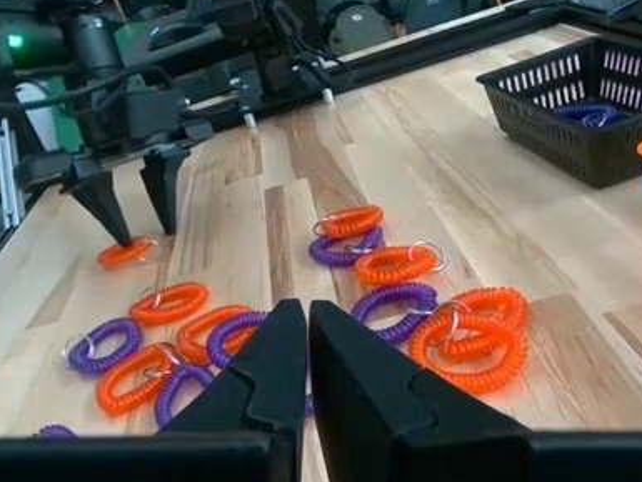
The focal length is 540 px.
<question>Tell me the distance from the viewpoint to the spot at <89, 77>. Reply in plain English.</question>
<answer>The distance between the lens and the spot at <89, 77> is 17.5 inches.</answer>
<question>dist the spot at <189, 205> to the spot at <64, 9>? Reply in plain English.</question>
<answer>The actual distance between the spot at <189, 205> and the spot at <64, 9> is close to 8.4 inches.</answer>
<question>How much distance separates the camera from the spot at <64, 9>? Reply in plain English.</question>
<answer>The camera sees the spot at <64, 9> at a depth of 16.5 inches.</answer>
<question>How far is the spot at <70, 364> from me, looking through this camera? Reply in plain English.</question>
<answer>The camera sees the spot at <70, 364> at a depth of 14.2 inches.</answer>
